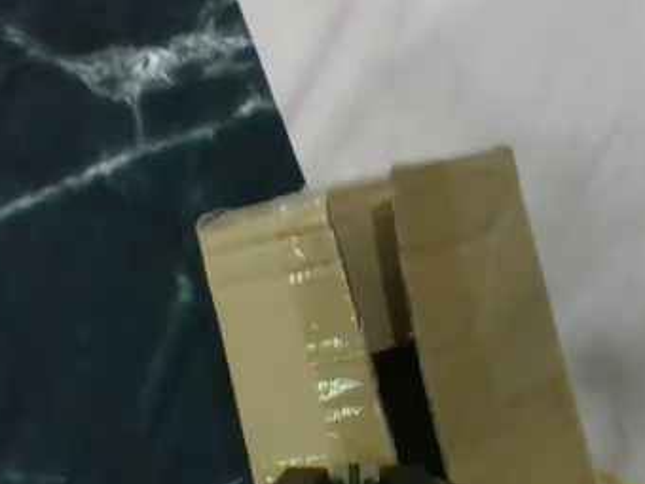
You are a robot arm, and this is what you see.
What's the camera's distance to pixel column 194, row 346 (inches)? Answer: around 17.0 in
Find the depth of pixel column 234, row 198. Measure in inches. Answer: around 17.0 in
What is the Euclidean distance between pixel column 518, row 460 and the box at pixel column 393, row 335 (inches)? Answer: around 2.2 in
